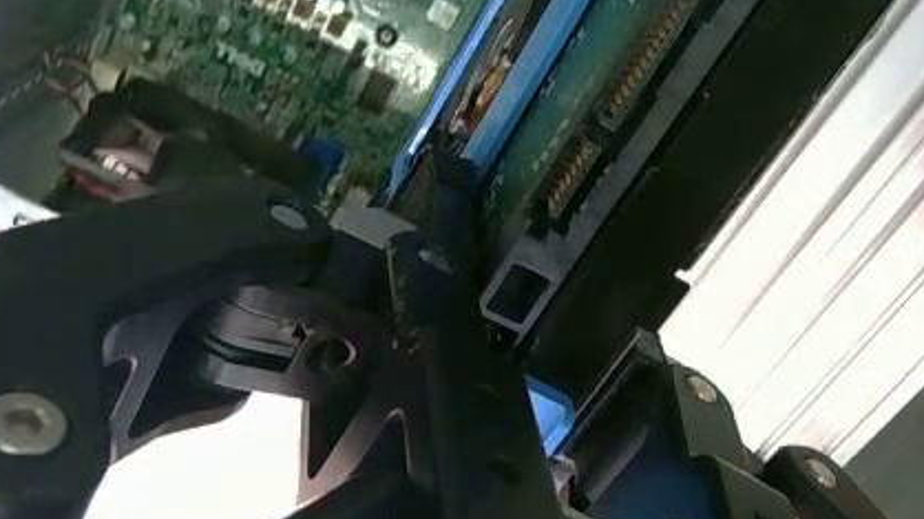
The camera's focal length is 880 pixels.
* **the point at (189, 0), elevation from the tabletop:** 2.0 cm
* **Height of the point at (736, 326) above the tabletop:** 0.0 cm
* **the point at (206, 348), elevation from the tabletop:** 38.0 cm
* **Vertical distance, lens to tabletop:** 46.5 cm
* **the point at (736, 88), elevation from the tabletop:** 35.2 cm
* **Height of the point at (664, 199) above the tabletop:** 35.2 cm
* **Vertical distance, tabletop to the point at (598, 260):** 35.3 cm
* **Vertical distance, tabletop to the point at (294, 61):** 2.4 cm
